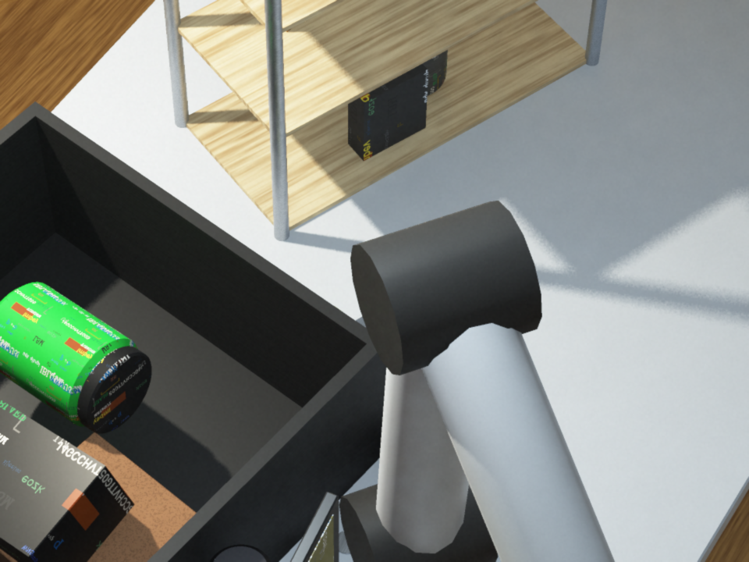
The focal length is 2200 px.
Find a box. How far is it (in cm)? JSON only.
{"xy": [388, 113], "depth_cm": 208.0}
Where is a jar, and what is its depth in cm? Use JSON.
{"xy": [71, 359], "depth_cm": 181.9}
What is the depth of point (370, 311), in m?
1.377
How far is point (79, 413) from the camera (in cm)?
182.5
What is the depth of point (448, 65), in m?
2.185
